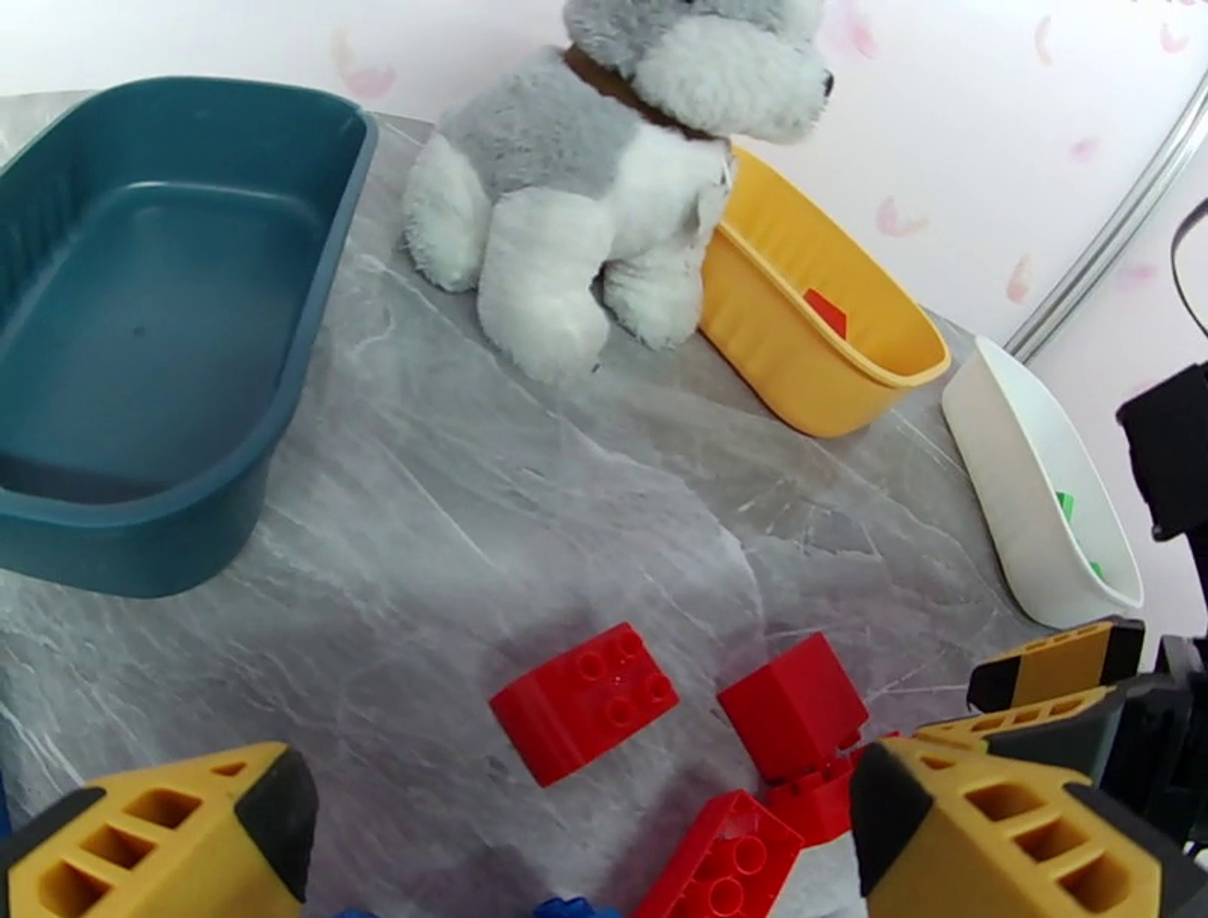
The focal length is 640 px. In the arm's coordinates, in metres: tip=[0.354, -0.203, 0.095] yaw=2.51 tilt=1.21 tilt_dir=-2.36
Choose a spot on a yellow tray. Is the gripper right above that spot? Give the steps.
Yellow tray: at (769, 326)
Spot straight below the gripper: (465, 836)
Offset right in the image ≈ 0.118 m
Offset up in the image ≈ 0.233 m
Image right, in the arm's axes = (cos(yaw), sin(yaw)) = (cos(2.51), sin(2.51)) = (-0.807, 0.590)
Image up, in the arm's axes = (-sin(yaw), cos(yaw)) = (-0.590, -0.807)
Move = offset right × image right + offset up × image up = 0.118 × (-0.807, 0.590) + 0.233 × (-0.590, -0.807) = (-0.233, -0.118) m
Goal = tip + move = (0.354, -0.203) + (-0.233, -0.118) = (0.121, -0.321) m
Length of the move = √((-0.233)² + (-0.118)²) = 0.261 m
Lined up (within 0.02 m)? 0.261 ≥ 0.02, so no
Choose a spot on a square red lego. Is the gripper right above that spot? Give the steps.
Square red lego: at (731, 865)
Spot straight below the gripper: (465, 836)
Offset right in the image ≈ 0.074 m
Offset up in the image ≈ -0.009 m
Image right, in the arm's axes = (cos(yaw), sin(yaw)) = (cos(2.51), sin(2.51)) = (-0.807, 0.590)
Image up, in the arm's axes = (-sin(yaw), cos(yaw)) = (-0.590, -0.807)
Move = offset right × image right + offset up × image up = 0.074 × (-0.807, 0.590) + (-0.009) × (-0.590, -0.807) = (-0.054, 0.051) m
Goal = tip + move = (0.354, -0.203) + (-0.054, 0.051) = (0.300, -0.152) m
Length of the move = √((-0.054)² + 0.051²) = 0.074 m
Lined up (within 0.02 m)? 0.074 ≥ 0.02, so no
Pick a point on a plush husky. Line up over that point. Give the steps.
Plush husky: at (589, 163)
Spot straight below the gripper: (465, 836)
Offset right in the image ≈ -0.003 m
Offset up in the image ≈ 0.212 m
Image right, in the arm's axes = (cos(yaw), sin(yaw)) = (cos(2.51), sin(2.51)) = (-0.807, 0.590)
Image up, in the arm's axes = (-sin(yaw), cos(yaw)) = (-0.590, -0.807)
Move = offset right × image right + offset up × image up = -0.003 × (-0.807, 0.590) + 0.212 × (-0.590, -0.807) = (-0.123, -0.173) m
Goal = tip + move = (0.354, -0.203) + (-0.123, -0.173) = (0.231, -0.376) m
Length of the move = √((-0.123)² + (-0.173)²) = 0.212 m
Lined up already (within 0.02 m)? 0.212 ≥ 0.02, so no
